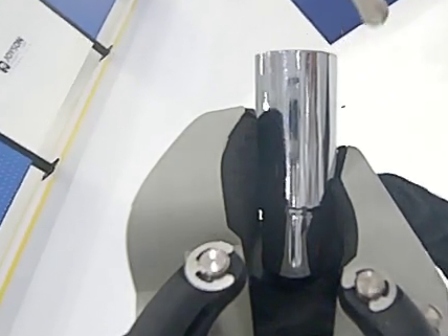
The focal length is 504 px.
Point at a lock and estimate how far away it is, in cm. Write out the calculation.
Location: (293, 122)
Endpoints: (295, 49), (295, 275)
Size in the image = 275 − 49 = 226 px
Real size ≈ 5.1 cm
Depth = focal length × real size ÷ size in the image = 504 × 5.1 ÷ 226 = 11.4 cm
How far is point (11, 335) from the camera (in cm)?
233.6
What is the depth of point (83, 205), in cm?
269.2
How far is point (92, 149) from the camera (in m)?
3.145
